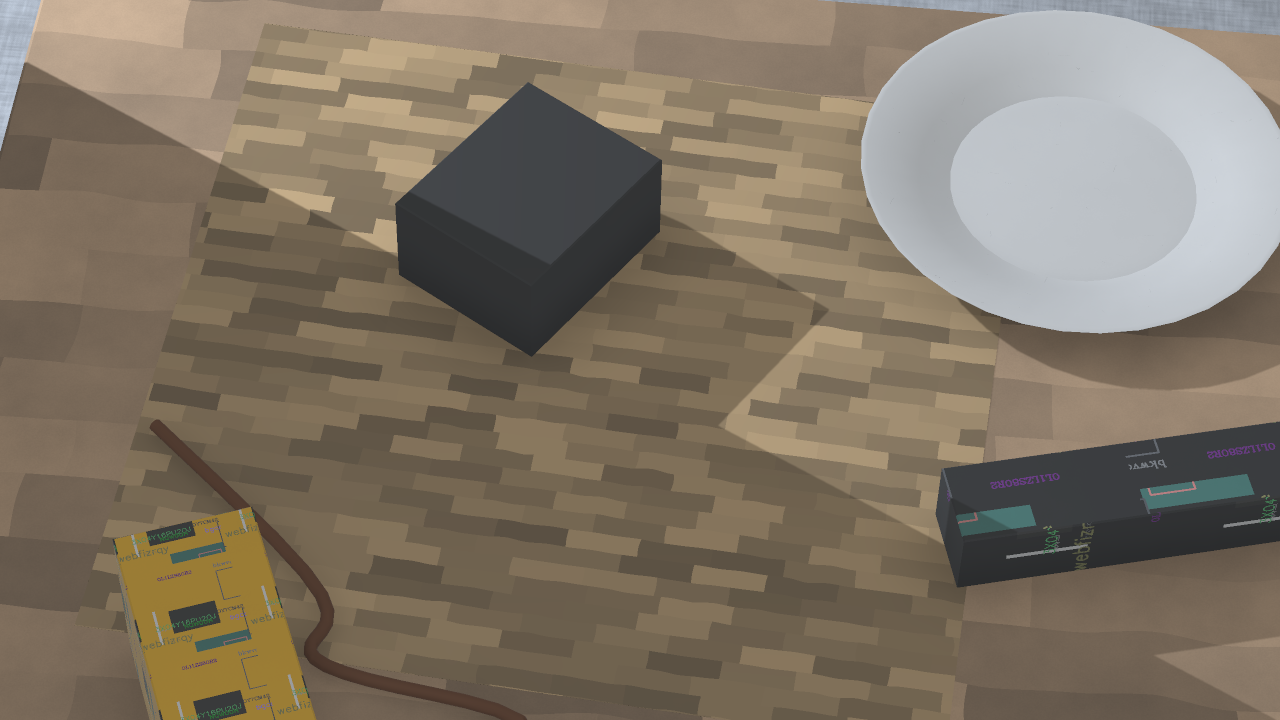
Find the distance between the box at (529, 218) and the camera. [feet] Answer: 6.1
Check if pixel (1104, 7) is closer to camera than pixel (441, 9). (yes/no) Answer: no
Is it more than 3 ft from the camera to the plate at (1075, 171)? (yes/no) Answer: yes
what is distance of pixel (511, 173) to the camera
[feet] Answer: 6.1
